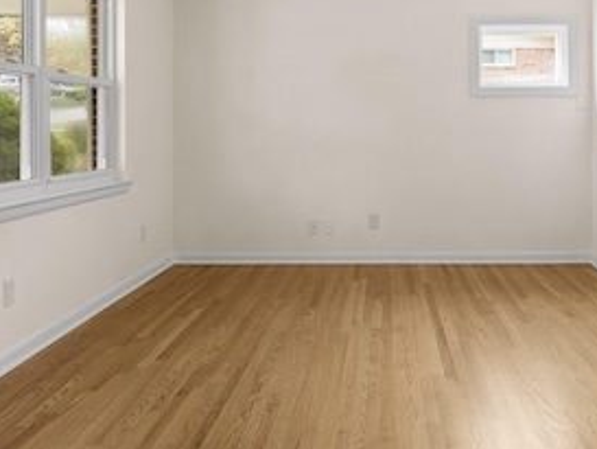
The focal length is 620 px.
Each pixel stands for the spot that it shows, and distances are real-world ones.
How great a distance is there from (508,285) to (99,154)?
10.3 ft

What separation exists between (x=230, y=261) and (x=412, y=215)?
1667mm

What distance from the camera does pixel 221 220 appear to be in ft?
18.9

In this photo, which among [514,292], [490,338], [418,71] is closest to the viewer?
[490,338]

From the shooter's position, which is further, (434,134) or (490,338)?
(434,134)

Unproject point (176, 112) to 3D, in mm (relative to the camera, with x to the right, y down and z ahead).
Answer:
(-1067, -1023, 5662)

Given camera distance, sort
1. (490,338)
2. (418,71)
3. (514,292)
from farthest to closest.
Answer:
(418,71) > (514,292) > (490,338)

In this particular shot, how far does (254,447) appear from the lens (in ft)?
8.18

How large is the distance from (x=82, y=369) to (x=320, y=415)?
4.30ft

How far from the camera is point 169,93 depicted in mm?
5556

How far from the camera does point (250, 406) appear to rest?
2841 mm

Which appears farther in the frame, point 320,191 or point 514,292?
point 320,191

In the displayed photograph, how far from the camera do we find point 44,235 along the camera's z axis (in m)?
3.71

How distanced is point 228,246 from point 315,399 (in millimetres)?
3040

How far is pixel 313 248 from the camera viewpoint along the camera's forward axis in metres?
5.66

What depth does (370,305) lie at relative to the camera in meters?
4.28

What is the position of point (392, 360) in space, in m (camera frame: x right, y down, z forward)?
(0.50, 0.68, 3.28)

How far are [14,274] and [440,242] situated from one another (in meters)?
3.39

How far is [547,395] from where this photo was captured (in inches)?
110

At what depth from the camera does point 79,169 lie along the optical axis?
439 centimetres

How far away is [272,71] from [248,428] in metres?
3.56

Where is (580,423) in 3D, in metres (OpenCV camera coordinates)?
(1.14, 0.79, 2.51)

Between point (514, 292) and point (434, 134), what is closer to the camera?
point (514, 292)
